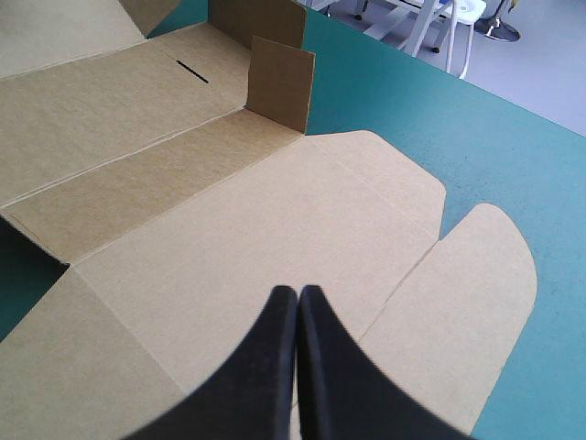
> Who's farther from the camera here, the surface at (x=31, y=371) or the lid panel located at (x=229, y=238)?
The lid panel located at (x=229, y=238)
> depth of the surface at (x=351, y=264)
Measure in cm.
40.9cm
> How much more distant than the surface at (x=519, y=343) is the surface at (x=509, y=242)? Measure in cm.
9.1cm
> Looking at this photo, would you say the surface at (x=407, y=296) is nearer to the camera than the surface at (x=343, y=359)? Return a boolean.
False
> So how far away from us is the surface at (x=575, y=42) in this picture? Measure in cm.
276.5cm
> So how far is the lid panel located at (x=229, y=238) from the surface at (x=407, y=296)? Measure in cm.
16.5cm
